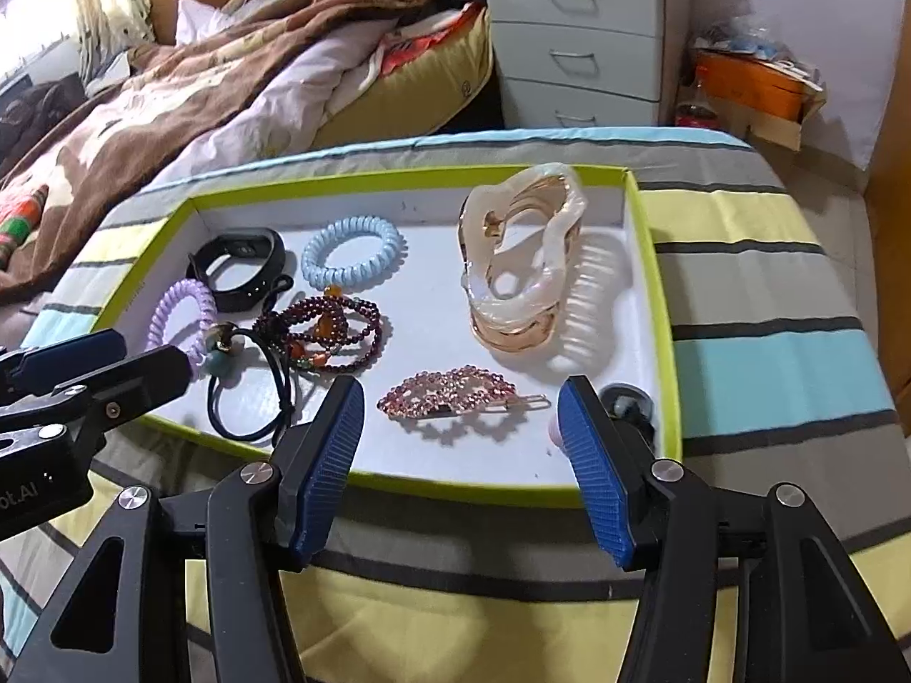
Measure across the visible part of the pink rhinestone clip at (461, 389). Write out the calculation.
Real size: about 1.8 cm
Edge pixels: (459, 368), (464, 414)
Apparent size = sqrt((464 - 459)^2 + (414 - 368)^2) = 46 px
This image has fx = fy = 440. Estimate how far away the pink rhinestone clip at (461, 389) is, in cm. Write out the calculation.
Distance = focal length * real size / apparent size = 440 * 1.8 / 46 = 17.2 cm
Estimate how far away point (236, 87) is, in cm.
72.4
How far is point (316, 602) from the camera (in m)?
0.114
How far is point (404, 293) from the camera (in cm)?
20.5
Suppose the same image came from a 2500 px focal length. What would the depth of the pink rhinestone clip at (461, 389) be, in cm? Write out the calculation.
Distance = focal length * real size / apparent size = 2500 * 1.8 / 46 = 97.8 cm
